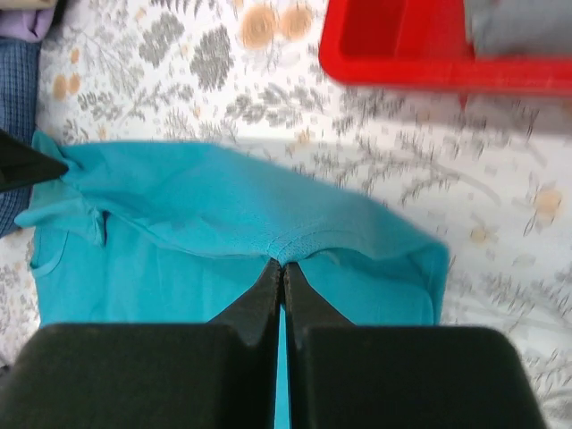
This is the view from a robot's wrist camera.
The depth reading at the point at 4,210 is 52 centimeters.
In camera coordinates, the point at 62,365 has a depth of 3 centimeters.
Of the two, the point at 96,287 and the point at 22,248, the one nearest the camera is the point at 96,287.
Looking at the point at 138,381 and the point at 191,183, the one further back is the point at 191,183.
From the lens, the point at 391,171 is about 26 centimeters away.
